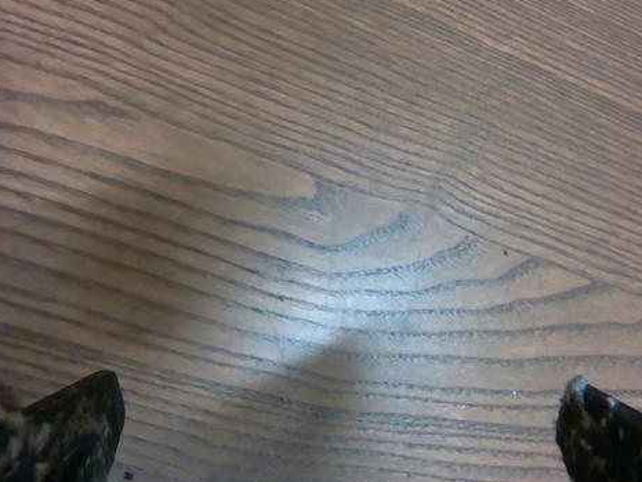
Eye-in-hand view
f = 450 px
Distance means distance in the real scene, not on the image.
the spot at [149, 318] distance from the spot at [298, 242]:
5.9 centimetres
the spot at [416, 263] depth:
18.0 centimetres
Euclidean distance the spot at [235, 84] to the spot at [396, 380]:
13.1 centimetres
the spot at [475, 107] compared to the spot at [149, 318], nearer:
the spot at [149, 318]
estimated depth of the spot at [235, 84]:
17.7 centimetres
